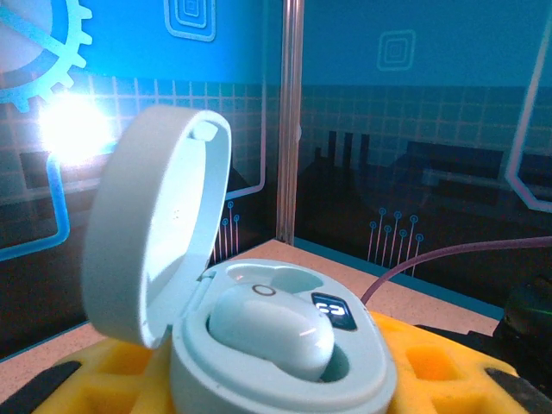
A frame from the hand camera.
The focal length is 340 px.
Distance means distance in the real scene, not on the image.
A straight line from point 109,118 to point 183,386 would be 59.8 cm long.
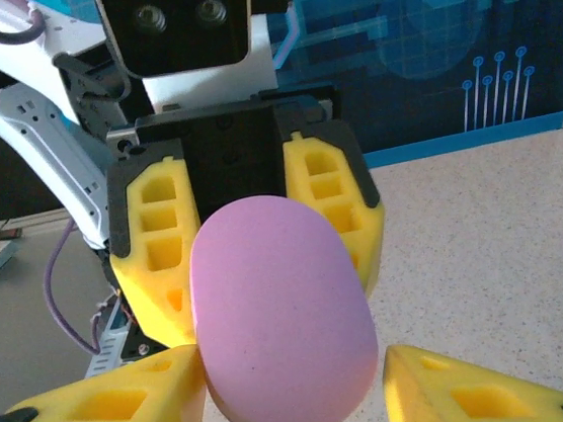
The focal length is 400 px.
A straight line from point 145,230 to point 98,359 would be 50.4 cm long.
